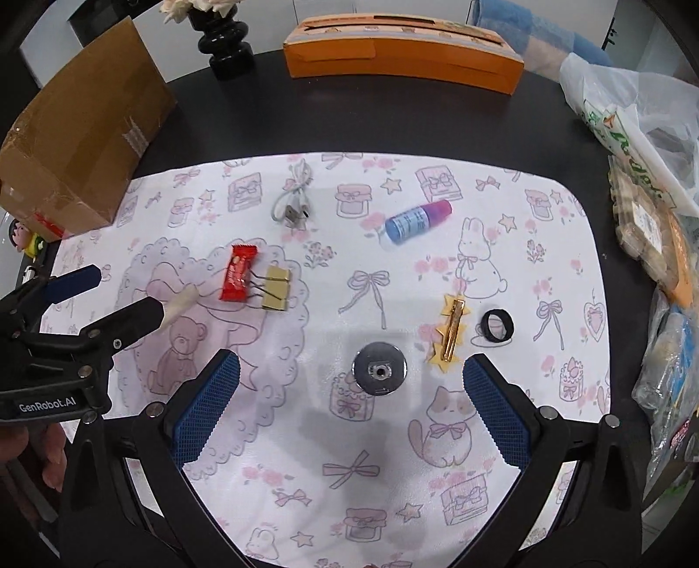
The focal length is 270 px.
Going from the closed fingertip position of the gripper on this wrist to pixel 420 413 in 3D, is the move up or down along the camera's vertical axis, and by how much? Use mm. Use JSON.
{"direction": "down", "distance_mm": 60}

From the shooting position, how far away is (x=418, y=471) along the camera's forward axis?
0.493ft

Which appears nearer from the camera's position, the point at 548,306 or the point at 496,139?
the point at 548,306

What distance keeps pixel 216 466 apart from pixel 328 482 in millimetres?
93

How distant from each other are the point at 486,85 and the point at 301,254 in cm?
35.8

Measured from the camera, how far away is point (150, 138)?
298 millimetres

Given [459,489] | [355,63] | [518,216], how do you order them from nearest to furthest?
[459,489] < [518,216] < [355,63]

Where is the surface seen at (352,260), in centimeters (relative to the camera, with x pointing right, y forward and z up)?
(0.2, 20.8, 1.2)

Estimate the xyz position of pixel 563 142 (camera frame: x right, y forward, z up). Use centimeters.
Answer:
(29.5, 24.9, 18.5)

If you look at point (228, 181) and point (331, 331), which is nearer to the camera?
point (331, 331)

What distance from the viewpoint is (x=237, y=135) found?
0.906 ft

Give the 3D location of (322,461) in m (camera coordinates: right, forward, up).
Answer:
(-0.020, 0.158, -0.133)

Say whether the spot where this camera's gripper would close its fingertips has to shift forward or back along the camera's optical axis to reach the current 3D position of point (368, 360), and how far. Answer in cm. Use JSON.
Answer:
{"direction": "forward", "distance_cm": 5.1}

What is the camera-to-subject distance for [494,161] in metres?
0.236

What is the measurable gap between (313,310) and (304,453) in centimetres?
10.8

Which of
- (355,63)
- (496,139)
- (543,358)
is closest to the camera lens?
(543,358)

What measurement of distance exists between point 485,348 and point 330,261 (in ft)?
0.449

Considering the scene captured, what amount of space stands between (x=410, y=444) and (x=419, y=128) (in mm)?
299

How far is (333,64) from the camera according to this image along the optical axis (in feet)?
0.953

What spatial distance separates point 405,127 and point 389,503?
0.349m

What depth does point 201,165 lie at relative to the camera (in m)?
0.264

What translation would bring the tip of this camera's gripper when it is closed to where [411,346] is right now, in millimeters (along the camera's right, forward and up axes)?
(42, 54, -14)

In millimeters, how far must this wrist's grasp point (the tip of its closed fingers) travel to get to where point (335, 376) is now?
62

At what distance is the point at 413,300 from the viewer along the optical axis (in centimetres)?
19.4

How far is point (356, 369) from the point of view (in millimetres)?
178

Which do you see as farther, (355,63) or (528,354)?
(355,63)

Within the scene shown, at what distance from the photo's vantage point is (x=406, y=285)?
19.9cm
